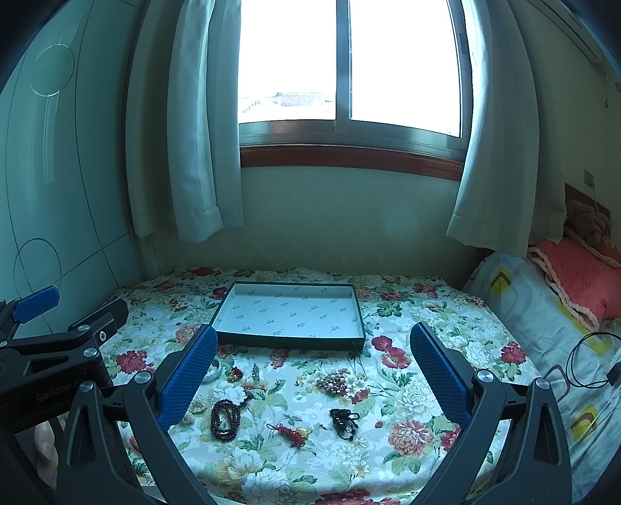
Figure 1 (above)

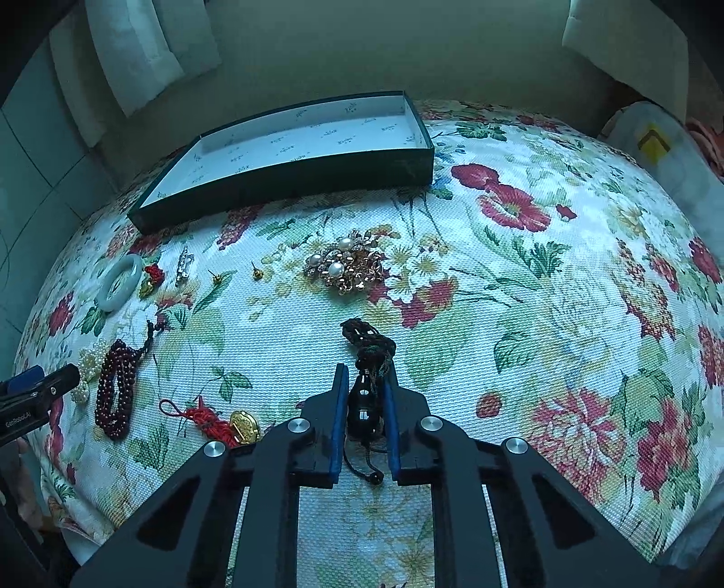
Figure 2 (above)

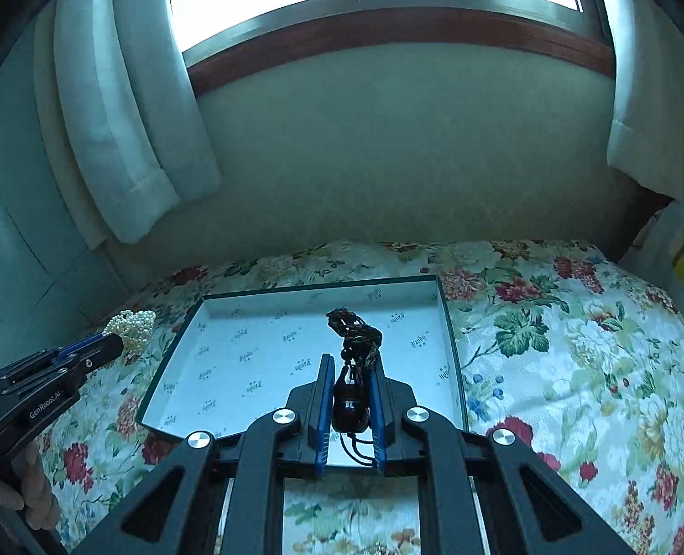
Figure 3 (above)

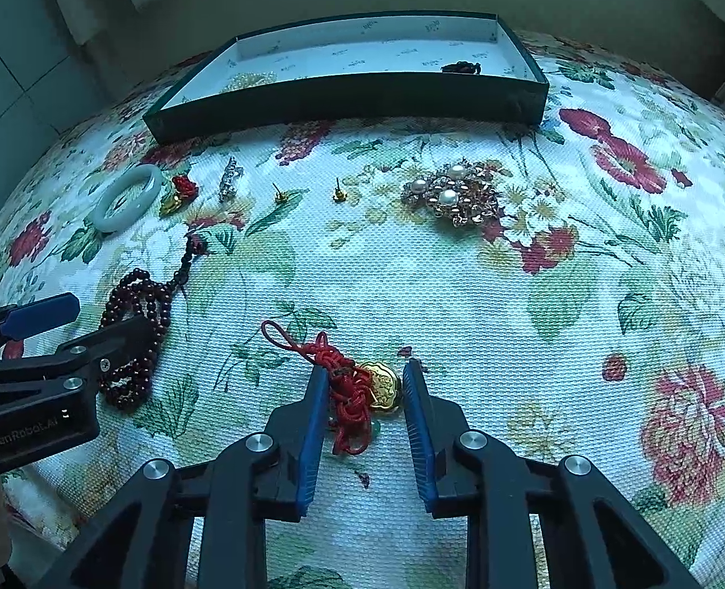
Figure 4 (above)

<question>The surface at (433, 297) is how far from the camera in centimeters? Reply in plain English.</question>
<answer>Its depth is about 14.6 centimetres.</answer>
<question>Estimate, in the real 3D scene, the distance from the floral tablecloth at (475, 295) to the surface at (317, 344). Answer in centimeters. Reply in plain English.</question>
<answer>Roughly 6.9 centimetres in a straight line.</answer>
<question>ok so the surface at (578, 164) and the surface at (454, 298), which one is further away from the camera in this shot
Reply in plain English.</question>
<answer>The surface at (578, 164) sits farther back.</answer>
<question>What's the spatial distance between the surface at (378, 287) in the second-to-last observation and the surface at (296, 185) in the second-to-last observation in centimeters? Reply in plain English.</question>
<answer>Best guess: 28.1 centimetres.</answer>
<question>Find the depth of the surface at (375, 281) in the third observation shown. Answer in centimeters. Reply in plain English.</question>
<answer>Roughly 32.6 centimetres.</answer>
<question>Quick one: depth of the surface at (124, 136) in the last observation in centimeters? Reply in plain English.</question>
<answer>Around 30.7 centimetres.</answer>
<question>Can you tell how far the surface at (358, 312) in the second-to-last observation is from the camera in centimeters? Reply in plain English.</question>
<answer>It's 33.6 centimetres away.</answer>
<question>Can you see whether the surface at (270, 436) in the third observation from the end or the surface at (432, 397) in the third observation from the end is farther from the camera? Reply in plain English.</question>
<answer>The more distant is the surface at (432, 397) in the third observation from the end.</answer>
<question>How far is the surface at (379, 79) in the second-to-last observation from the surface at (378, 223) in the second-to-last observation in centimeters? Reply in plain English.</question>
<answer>Looks like 27.2 centimetres.</answer>
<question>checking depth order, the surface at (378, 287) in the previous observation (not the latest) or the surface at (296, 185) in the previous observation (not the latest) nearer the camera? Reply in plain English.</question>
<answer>Going with the surface at (378, 287) in the previous observation (not the latest).</answer>
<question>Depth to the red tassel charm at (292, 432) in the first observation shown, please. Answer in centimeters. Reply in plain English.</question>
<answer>I'd say 28.5 centimetres.</answer>
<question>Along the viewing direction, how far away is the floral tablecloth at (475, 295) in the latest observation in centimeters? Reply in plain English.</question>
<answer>That's 14.3 centimetres.</answer>
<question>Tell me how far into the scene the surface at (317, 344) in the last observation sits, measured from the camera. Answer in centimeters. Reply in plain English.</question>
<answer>It's 13.6 centimetres away.</answer>
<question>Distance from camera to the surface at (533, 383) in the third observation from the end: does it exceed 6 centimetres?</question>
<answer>Yes.</answer>
